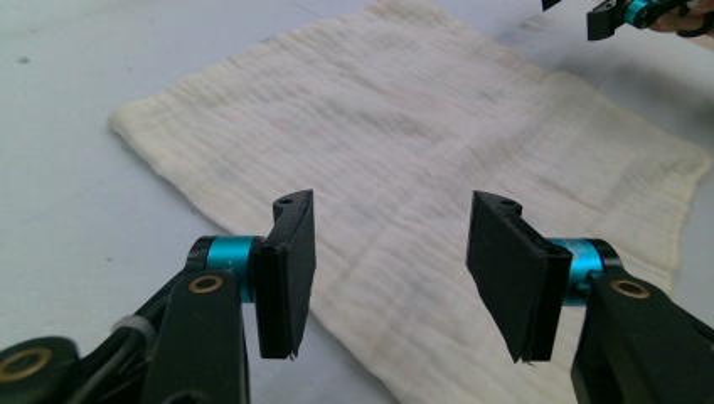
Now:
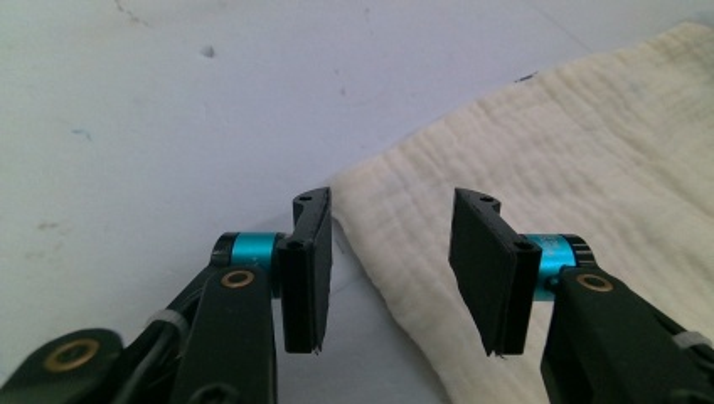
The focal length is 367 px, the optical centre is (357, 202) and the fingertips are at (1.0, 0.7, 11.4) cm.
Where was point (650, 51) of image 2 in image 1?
[366, 13]
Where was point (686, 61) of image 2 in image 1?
[391, 15]
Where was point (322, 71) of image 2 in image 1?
[114, 60]
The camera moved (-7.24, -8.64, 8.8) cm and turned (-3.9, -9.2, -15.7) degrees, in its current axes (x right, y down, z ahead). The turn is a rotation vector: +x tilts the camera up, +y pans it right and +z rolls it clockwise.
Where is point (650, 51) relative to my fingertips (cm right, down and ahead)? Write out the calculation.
Same point in image 1: (366, 13)
Lens distortion: small
With the camera's turn undone = (366, 13) rotated by (3.9, 9.2, 15.7) degrees = (485, -7)
Disparity in x = 485 − 650 = -165 px
Pixels from centre = 485 − 357 = 128 px
Depth = (focal length × move right − pixels from centre × move ahead) ÷ disparity = (367 × (-7.24) − 128 × 8.8) ÷ (-165) = (-2657.08 − 1126.4) ÷ (-165) = -3783.48 ÷ (-165) = 22.9 cm
Right of the camera ≈ 18.5 cm
Down from the camera ≈ -9.6 cm
Offset = (right, down, depth) − fingertips = (18.5, -9.6, 22.9) − (1.0, 0.7, 11.4) = (17.5, -10.3, 11.5) cm
Between the fingers? no
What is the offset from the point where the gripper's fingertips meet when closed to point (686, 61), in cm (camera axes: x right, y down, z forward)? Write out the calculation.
Same point in image 1: (391, 15)
Lens distortion: small
With the camera's turn undone = (391, 15) rotated by (3.9, 9.2, 15.7) degrees = (511, 0)
Disparity in x = 511 − 686 = -175 px
Pixels from centre = 511 − 357 = 154 px
Depth = (focal length × move right − pixels from centre × move ahead) ÷ disparity = (367 × (-7.24) − 154 × 8.8) ÷ (-175) = (-2657.08 − 1355.2) ÷ (-175) = -4012.28 ÷ (-175) = 22.9 cm
Right of the camera ≈ 20.7 cm
Down from the camera ≈ -8.9 cm
Offset = (right, down, depth) − fingertips = (20.7, -8.9, 22.9) − (1.0, 0.7, 11.4) = (19.7, -9.6, 11.5) cm
Between the fingers? no
